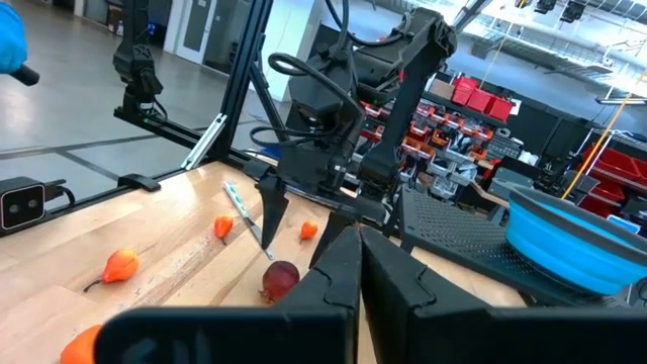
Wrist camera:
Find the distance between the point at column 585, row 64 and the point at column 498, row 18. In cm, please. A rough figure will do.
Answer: ~121 centimeters
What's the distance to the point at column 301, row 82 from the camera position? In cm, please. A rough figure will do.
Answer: ~34 centimeters
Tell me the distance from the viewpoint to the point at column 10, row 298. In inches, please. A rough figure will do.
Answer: ~11 inches
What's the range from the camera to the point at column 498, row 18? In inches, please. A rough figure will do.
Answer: ~165 inches
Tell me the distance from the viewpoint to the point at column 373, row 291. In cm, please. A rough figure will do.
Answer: ~8 centimeters
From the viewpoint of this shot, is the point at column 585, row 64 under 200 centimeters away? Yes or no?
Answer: no
